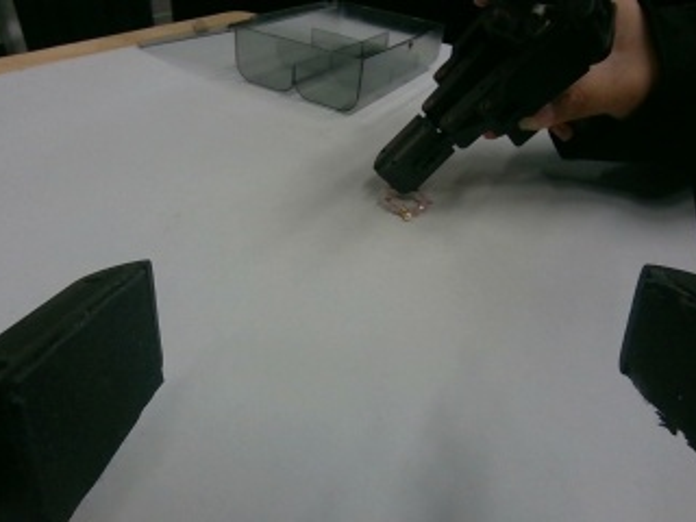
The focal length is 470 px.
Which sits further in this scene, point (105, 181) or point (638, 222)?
point (638, 222)

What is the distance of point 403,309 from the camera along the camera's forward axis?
208mm

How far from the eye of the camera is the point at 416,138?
0.261 meters

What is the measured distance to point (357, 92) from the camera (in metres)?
0.364

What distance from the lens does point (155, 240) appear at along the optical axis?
227 mm

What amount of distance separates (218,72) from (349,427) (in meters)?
0.367

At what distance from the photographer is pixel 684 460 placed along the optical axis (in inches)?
6.44

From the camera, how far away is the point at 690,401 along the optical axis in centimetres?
7.4

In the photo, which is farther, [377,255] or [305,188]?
[305,188]

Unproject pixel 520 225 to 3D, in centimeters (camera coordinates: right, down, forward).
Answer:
(10.1, -2.1, 27.5)

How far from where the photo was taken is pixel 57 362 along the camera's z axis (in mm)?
63

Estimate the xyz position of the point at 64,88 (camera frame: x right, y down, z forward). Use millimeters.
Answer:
(-220, -134, 360)

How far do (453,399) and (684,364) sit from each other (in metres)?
0.106

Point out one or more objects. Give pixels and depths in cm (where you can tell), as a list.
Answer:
- clear box (338, 51)
- small pinkish trinket (405, 203): 27.9 cm

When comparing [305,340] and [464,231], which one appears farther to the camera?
[464,231]

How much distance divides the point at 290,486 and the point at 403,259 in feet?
0.412

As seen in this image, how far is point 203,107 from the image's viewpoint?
1.181ft

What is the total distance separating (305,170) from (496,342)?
6.36 inches
